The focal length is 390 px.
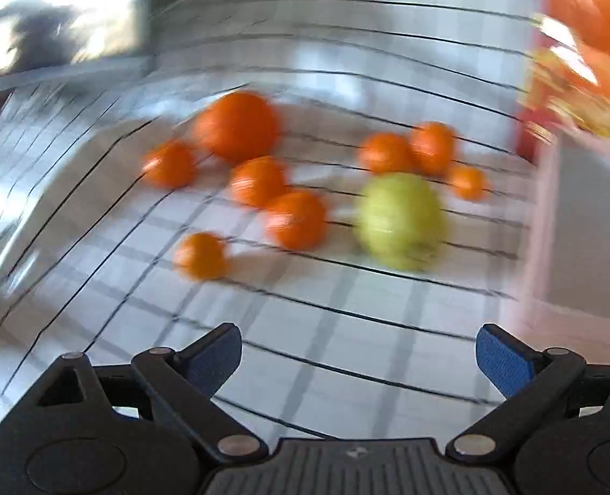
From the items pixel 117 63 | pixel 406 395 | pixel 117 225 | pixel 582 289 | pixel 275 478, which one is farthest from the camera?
pixel 117 63

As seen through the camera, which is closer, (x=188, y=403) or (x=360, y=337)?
(x=188, y=403)

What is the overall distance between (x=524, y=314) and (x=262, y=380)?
140mm

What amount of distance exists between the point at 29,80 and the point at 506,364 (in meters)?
0.655

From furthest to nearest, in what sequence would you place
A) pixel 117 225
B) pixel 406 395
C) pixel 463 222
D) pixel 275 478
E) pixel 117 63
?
1. pixel 117 63
2. pixel 117 225
3. pixel 463 222
4. pixel 406 395
5. pixel 275 478

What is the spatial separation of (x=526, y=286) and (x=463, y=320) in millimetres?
62

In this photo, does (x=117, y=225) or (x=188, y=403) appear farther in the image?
(x=117, y=225)

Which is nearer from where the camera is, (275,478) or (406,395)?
(275,478)

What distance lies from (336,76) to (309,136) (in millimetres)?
67

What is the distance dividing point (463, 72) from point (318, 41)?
0.155m

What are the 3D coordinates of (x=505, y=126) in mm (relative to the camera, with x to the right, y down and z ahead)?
(195, -120, 347)

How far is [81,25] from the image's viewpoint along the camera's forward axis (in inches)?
14.35

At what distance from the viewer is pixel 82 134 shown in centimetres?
37.4

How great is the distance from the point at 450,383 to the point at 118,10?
441mm

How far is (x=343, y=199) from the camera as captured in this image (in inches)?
12.72

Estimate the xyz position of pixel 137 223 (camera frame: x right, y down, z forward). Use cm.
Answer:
(-14.7, -2.0, 32.7)

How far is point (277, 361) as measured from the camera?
22.2cm

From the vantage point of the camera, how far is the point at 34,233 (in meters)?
0.313

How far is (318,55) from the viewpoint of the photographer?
1.213 ft

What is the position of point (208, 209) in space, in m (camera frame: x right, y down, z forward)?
(-0.082, -0.032, 0.332)

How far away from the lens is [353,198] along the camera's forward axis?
1.057 ft

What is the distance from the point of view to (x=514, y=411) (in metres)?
0.061

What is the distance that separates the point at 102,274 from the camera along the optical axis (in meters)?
0.287
